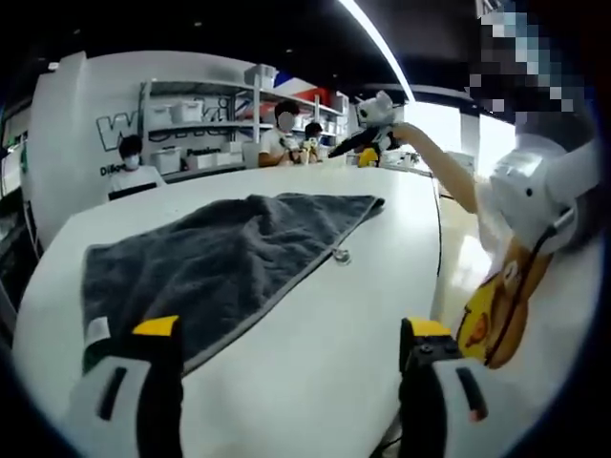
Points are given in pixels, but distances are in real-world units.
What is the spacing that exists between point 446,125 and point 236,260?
248.13 inches

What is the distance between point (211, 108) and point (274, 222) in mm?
3030

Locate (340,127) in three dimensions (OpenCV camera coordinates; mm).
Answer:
(1046, -2695, 4771)

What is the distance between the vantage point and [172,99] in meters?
1.852

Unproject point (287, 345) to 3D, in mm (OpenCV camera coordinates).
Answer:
(-11, 101, 152)

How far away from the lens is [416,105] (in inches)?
165.30

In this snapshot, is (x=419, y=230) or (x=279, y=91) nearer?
(x=419, y=230)

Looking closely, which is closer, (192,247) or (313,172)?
(192,247)

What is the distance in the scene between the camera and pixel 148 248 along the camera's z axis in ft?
0.862

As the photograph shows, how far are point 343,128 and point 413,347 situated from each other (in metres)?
5.641

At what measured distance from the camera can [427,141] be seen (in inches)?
14.39

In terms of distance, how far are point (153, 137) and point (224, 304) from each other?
8.500 feet

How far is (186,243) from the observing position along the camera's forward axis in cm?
29.0

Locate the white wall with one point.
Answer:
(115, 129)

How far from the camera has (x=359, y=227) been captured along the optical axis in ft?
1.316

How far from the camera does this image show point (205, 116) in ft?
7.841

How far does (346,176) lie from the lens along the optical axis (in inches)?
42.98

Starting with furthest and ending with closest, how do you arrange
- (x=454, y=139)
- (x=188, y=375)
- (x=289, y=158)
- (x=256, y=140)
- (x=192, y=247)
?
(x=454, y=139) > (x=256, y=140) > (x=289, y=158) > (x=192, y=247) > (x=188, y=375)
